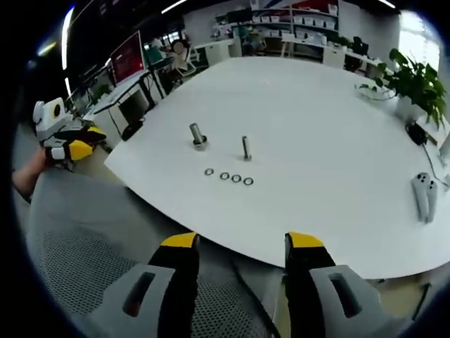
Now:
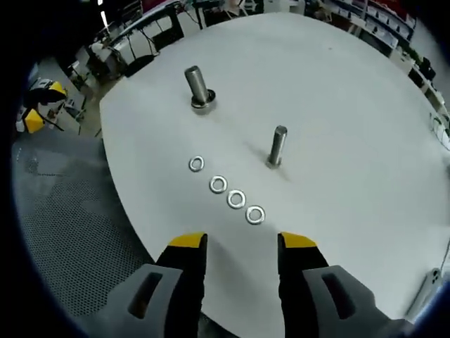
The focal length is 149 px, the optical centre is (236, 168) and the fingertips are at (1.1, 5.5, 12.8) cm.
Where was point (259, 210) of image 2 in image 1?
[248, 178]
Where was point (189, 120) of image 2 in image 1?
[194, 155]
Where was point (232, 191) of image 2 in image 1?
[232, 175]
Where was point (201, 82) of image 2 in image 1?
[198, 131]
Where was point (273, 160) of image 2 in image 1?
[246, 156]
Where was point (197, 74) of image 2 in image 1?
[196, 127]
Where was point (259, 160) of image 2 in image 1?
[239, 160]
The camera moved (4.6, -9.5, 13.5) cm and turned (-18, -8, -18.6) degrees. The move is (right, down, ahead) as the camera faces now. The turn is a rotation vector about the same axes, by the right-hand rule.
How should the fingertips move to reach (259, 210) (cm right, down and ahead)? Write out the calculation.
In image 1: (248, 178)
Lens distortion: small
Corrected for the turn = (248, 178) rotated by (18, 8, 18.6) degrees = (273, 138)
Parallax in y = 138 − 210 = -72 px
Pixels from centre = 138 − 168 = -30 px
Depth = (focal length × move down − pixels from centre × move ahead) / parallax = (149 × (-9.5) − (-30) × 13.5) / (-72) = (-1415.5 − (-405)) / (-72) = -1010.5 / (-72) = 14.0 cm
Right of the camera = (x − centre x) × depth / focal length = (259 − 236) × 14.0 / 149 = 2.2 cm
Down from the camera = (y − centre y) × depth / focal length = (210 − 168) × 14.0 / 149 = 3.9 cm
Offset = (right, down, depth) − fingertips = (2.2, 3.9, 14.0) − (1.1, 5.5, 12.8) = (1.1, -1.6, 1.2) cm
If I closed now, would that point be between the fingertips? maybe
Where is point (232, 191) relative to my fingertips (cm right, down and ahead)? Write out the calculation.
In image 1: (232, 175)
Lens distortion: small
Corrected for the turn = (232, 175) rotated by (18, 8, 18.6) degrees = (259, 130)
Parallax in y = 130 − 191 = -61 px
Pixels from centre = 130 − 168 = -38 px
Depth = (focal length × move down − pixels from centre × move ahead) / parallax = (149 × (-9.5) − (-38) × 13.5) / (-61) = (-1415.5 − (-513)) / (-61) = -902.5 / (-61) = 14.8 cm
Right of the camera = (x − centre x) × depth / focal length = (232 − 236) × 14.8 / 149 = -0.4 cm
Down from the camera = (y − centre y) × depth / focal length = (191 − 168) × 14.8 / 149 = 2.3 cm
Offset = (right, down, depth) − fingertips = (-0.4, 2.3, 14.8) − (1.1, 5.5, 12.8) = (-1.5, -3.2, 2.0) cm
If I closed now, would that point be between the fingertips? no
